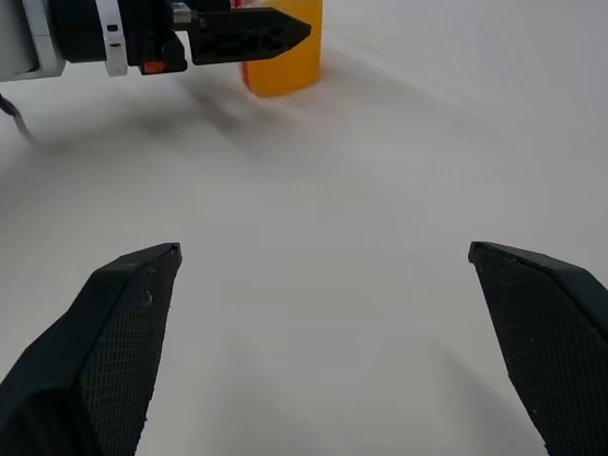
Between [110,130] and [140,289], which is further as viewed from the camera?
[110,130]

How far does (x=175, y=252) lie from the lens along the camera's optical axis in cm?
10.1

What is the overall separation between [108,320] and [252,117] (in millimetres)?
248

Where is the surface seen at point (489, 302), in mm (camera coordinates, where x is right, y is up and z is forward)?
(42, -17, 99)

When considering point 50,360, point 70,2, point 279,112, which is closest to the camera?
point 50,360

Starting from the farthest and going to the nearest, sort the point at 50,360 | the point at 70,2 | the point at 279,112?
the point at 279,112
the point at 70,2
the point at 50,360

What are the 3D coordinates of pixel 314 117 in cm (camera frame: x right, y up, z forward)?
(0.7, 7.6, 29.3)

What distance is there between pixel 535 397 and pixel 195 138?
0.246 metres

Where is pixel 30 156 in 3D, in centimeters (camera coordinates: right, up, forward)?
(-17.8, 4.6, 26.8)

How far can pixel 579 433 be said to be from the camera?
2.73 inches

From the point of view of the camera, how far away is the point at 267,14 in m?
0.238

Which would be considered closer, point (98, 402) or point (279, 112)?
point (98, 402)

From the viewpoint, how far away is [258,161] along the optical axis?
26.1cm

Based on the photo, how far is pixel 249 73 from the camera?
294mm

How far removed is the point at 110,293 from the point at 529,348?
0.075 metres

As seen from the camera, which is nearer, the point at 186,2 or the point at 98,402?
the point at 98,402

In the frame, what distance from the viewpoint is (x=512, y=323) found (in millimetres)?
88

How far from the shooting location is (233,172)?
25.4 cm

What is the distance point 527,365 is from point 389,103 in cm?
24.8

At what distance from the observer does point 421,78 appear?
32.5 cm

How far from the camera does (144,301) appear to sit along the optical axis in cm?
7.9

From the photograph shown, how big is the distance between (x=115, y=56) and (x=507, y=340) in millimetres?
237
